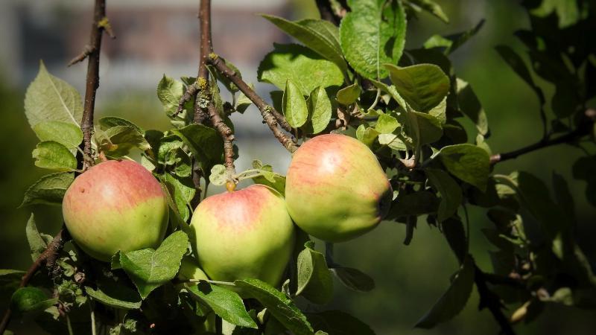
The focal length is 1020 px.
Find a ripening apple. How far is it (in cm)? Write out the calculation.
Position in the image: (336, 188)
Edge pixels: (305, 142), (366, 231)
Span in the image = sqrt((366 - 305)**2 + (231 - 142)**2) = 108 px
Real span ~ 6.9 cm
Depth = focal length * real span / span in the image = 1020 * 6.9 / 108 = 65.2 cm
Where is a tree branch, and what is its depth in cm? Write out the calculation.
Position in the image: (257, 102)
Edge pixels: (211, 53), (297, 148)
Span in the image = sqrt((297 - 211)**2 + (148 - 53)**2) = 128 px
Real span ~ 8.7 cm
Depth = focal length * real span / span in the image = 1020 * 8.7 / 128 = 69.3 cm
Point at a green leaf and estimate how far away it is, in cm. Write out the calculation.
Position in the image: (299, 68)
Edge pixels: (261, 62), (343, 76)
Span in the image = sqrt((343 - 261)**2 + (76 - 62)**2) = 83 px
Real span ~ 6.2 cm
Depth = focal length * real span / span in the image = 1020 * 6.2 / 83 = 76.2 cm
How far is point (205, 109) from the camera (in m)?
0.700
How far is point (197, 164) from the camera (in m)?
0.702
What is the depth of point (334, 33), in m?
0.775
